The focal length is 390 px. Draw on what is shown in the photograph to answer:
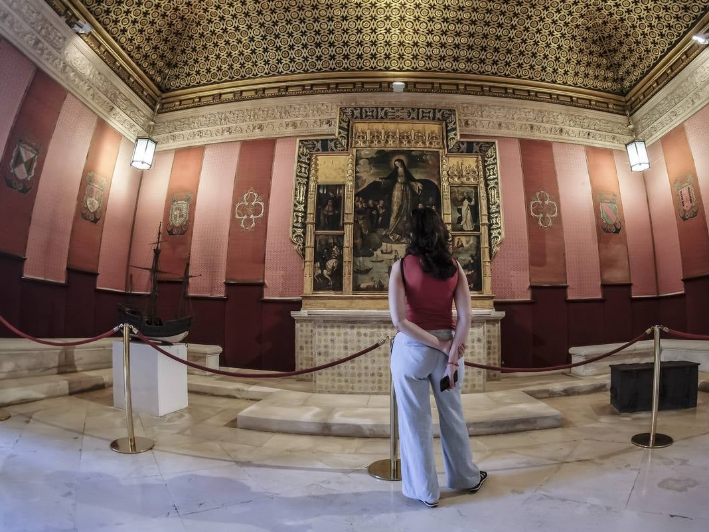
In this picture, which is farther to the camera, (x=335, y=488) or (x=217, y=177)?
(x=217, y=177)

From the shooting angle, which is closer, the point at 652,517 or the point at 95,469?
the point at 652,517

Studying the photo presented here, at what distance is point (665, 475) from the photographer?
8.99 feet

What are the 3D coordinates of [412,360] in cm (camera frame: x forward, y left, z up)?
(243, -37, -59)

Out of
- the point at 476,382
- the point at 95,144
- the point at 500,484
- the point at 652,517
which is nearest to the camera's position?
the point at 652,517

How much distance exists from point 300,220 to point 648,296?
7.03 meters

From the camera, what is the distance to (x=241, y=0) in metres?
6.85

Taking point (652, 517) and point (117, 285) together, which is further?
point (117, 285)

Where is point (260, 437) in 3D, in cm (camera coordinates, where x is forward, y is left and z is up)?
(414, 96, -177)

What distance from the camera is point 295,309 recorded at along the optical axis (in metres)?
7.45

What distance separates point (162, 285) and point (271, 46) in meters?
5.03

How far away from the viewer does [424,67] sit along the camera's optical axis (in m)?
7.50

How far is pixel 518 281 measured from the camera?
733 centimetres

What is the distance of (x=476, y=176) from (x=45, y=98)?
23.9 feet

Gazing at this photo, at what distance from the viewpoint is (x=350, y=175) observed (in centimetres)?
742

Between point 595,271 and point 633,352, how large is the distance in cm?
163

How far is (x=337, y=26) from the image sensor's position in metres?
7.05

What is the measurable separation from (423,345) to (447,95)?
671cm

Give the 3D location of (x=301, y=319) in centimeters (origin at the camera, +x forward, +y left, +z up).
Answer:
(695, 92, -93)

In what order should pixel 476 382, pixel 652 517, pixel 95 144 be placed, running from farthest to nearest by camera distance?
pixel 95 144 > pixel 476 382 > pixel 652 517

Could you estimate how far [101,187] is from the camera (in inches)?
297

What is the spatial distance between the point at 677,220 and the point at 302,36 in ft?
25.8

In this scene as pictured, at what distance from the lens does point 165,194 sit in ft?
27.0
